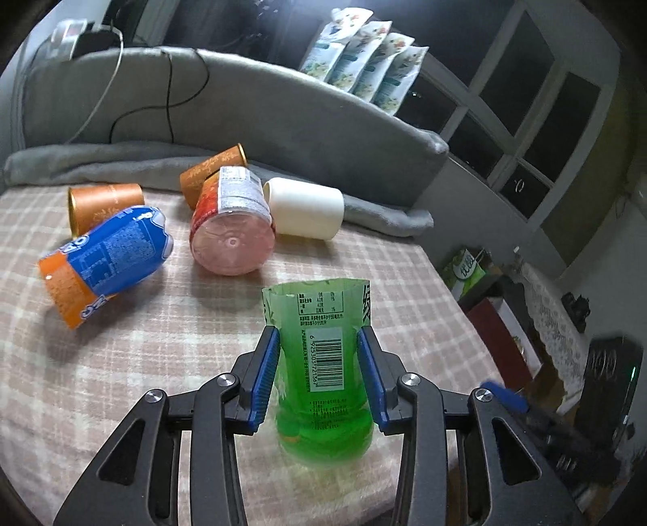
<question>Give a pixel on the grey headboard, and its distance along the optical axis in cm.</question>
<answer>(283, 109), 30.2 cm</answer>
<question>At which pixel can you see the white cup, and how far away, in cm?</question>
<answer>(305, 208), 29.0 cm</answer>
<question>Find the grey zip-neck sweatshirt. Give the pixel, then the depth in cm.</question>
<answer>no grey zip-neck sweatshirt in view</answer>
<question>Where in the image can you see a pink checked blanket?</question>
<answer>(121, 364)</answer>
